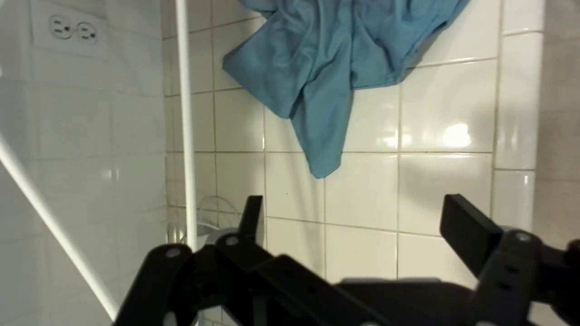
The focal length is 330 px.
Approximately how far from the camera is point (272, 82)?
0.504 metres

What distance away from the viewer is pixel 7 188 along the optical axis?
0.451 m

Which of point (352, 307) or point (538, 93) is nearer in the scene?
point (352, 307)

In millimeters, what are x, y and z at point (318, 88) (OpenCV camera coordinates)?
(38, -109, 474)

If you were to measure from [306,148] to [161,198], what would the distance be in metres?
0.348

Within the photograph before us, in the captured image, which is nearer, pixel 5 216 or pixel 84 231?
pixel 5 216

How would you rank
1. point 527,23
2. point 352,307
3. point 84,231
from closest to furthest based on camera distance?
1. point 352,307
2. point 527,23
3. point 84,231

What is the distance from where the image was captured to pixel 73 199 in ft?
1.737

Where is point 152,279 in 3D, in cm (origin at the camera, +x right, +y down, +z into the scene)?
(-4.0, 3.2, 9.4)

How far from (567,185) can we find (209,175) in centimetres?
113.0

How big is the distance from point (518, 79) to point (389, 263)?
0.285m

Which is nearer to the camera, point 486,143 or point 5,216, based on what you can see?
point 486,143

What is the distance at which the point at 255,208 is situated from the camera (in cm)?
13.8

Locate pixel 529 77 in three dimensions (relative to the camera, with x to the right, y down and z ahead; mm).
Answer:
(271, -100, 380)

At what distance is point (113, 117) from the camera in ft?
1.906

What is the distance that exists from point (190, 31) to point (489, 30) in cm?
49.1

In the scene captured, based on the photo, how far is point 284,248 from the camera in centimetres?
56.1

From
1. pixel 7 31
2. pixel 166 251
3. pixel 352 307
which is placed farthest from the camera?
pixel 7 31

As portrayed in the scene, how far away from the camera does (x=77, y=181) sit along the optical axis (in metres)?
0.532

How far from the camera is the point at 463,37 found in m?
0.410

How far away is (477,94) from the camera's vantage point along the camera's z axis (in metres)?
0.407

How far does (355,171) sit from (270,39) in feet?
0.758

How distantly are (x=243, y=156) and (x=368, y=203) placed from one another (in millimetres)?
234
